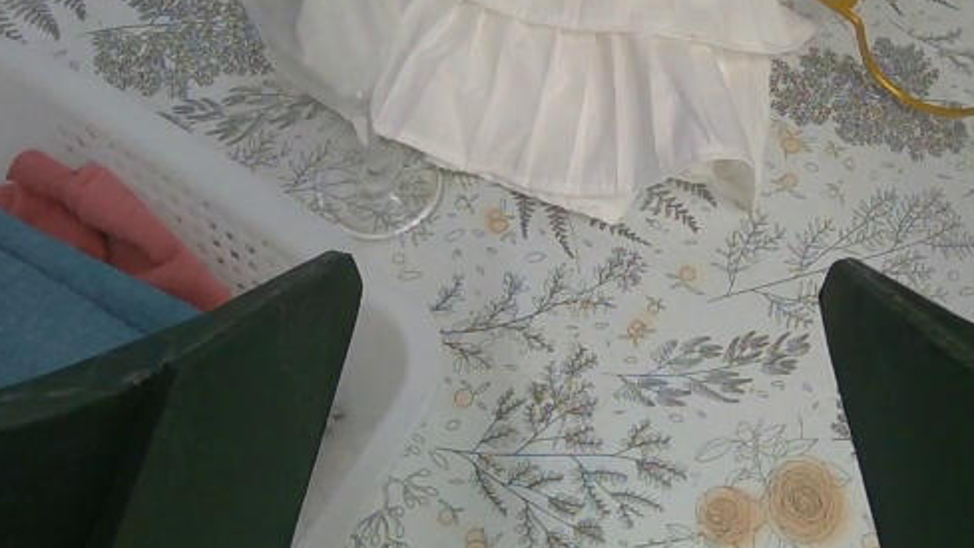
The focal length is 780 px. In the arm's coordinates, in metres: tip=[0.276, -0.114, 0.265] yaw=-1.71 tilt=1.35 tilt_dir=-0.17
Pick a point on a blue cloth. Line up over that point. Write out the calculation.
Blue cloth: pixel (44, 307)
Where the gripper would land: (523, 456)
Offset right in the picture ≈ -0.176 m
Offset up in the picture ≈ 0.033 m
Picture right, in the arm's axes = (cos(yaw), sin(yaw)) = (cos(-1.71), sin(-1.71)) = (-0.139, -0.990)
Picture up, in the arm's axes = (-sin(yaw), cos(yaw)) = (0.990, -0.139)
Move = offset right · picture right + offset up · picture up = -0.176 · (-0.139, -0.990) + 0.033 · (0.990, -0.139) = (0.057, 0.170) m
Goal = tip + move = (0.276, -0.114) + (0.057, 0.170) = (0.333, 0.056) m
Distance to move = √(0.057² + 0.170²) = 0.179 m
Already lined up (within 0.02 m)? 0.179 ≥ 0.02, so no
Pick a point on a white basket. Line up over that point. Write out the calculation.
White basket: pixel (22, 102)
Where the gripper would land: (523, 456)
Offset right in the picture ≈ -0.222 m
Offset up in the picture ≈ 0.126 m
Picture right, in the arm's axes = (cos(yaw), sin(yaw)) = (cos(-1.71), sin(-1.71)) = (-0.139, -0.990)
Picture up, in the arm's axes = (-sin(yaw), cos(yaw)) = (0.990, -0.139)
Move = offset right · picture right + offset up · picture up = -0.222 · (-0.139, -0.990) + 0.126 · (0.990, -0.139) = (0.156, 0.202) m
Goal = tip + move = (0.276, -0.114) + (0.156, 0.202) = (0.432, 0.088) m
Distance to move = √(0.156² + 0.202²) = 0.255 m
Already lined up (within 0.02 m)? 0.255 ≥ 0.02, so no
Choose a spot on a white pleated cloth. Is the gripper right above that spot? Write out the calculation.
White pleated cloth: pixel (592, 26)
Where the gripper would land: (523, 456)
Offset right in the picture ≈ 0.027 m
Offset up in the picture ≈ 0.221 m
Picture right, in the arm's axes = (cos(yaw), sin(yaw)) = (cos(-1.71), sin(-1.71)) = (-0.139, -0.990)
Picture up, in the arm's axes = (-sin(yaw), cos(yaw)) = (0.990, -0.139)
Move = offset right · picture right + offset up · picture up = 0.027 · (-0.139, -0.990) + 0.221 · (0.990, -0.139) = (0.215, -0.057) m
Goal = tip + move = (0.276, -0.114) + (0.215, -0.057) = (0.491, -0.171) m
Distance to move = √(0.215² + (-0.057)²) = 0.222 m
Lined up (within 0.02 m)? 0.222 ≥ 0.02, so no
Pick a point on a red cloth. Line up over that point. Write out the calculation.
Red cloth: pixel (84, 206)
Where the gripper would land: (523, 456)
Offset right in the picture ≈ -0.191 m
Offset up in the picture ≈ 0.085 m
Picture right, in the arm's axes = (cos(yaw), sin(yaw)) = (cos(-1.71), sin(-1.71)) = (-0.139, -0.990)
Picture up, in the arm's axes = (-sin(yaw), cos(yaw)) = (0.990, -0.139)
Move = offset right · picture right + offset up · picture up = -0.191 · (-0.139, -0.990) + 0.085 · (0.990, -0.139) = (0.111, 0.177) m
Goal = tip + move = (0.276, -0.114) + (0.111, 0.177) = (0.387, 0.063) m
Distance to move = √(0.111² + 0.177²) = 0.209 m
Already lined up (within 0.02 m)? 0.209 ≥ 0.02, so no
